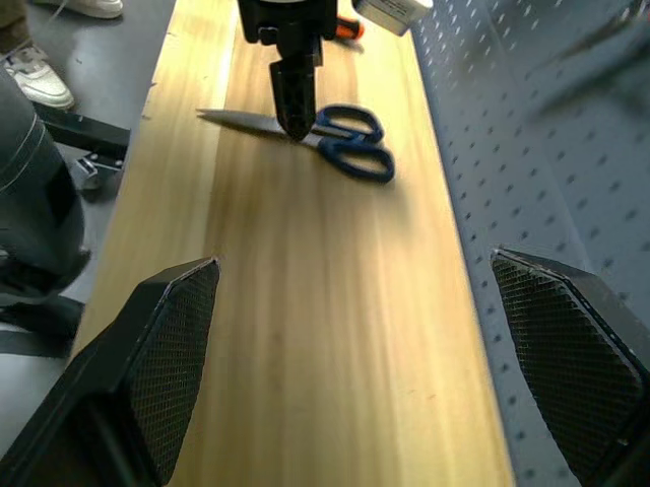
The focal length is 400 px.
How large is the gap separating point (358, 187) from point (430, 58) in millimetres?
257

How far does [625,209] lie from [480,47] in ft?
0.794

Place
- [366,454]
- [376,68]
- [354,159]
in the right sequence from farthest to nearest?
1. [376,68]
2. [354,159]
3. [366,454]

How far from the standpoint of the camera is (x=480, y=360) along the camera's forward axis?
0.319 m

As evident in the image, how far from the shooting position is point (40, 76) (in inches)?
36.53

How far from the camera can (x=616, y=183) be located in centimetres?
26.5

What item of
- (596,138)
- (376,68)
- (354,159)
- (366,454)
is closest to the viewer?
(366,454)

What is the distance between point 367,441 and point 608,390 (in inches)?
7.93

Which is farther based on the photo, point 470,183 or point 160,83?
point 470,183

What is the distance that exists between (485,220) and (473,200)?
27mm

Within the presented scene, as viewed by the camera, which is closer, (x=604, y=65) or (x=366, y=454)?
(x=366, y=454)

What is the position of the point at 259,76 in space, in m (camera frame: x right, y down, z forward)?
(-0.053, -0.147, 0.353)

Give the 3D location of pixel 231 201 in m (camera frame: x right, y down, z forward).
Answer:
(-0.060, -0.028, 0.275)

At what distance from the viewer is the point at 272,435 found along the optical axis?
214 millimetres

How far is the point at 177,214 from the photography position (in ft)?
0.823

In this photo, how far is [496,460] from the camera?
279 millimetres

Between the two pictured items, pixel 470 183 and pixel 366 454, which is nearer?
pixel 366 454

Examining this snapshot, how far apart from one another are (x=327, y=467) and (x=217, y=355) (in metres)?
0.087

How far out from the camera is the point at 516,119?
1.154 feet

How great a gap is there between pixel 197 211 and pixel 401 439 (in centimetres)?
19.5

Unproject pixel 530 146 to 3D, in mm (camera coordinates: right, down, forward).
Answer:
(177, -80, 332)

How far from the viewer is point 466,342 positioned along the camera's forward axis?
32.0 centimetres

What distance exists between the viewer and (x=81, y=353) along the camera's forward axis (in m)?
0.062
